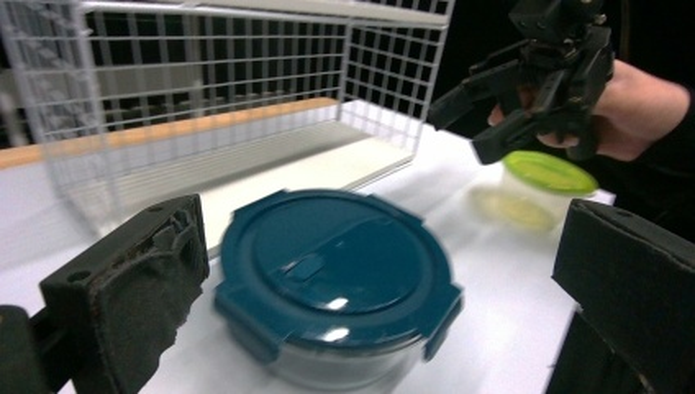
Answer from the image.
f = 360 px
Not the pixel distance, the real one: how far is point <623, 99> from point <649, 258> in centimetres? 27.0 cm.
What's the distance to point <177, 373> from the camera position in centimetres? 21.0 cm.
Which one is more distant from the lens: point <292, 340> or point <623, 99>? Point <623, 99>.
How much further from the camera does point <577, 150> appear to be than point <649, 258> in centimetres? 24.4 cm.
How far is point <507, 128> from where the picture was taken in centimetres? 25.5 cm.
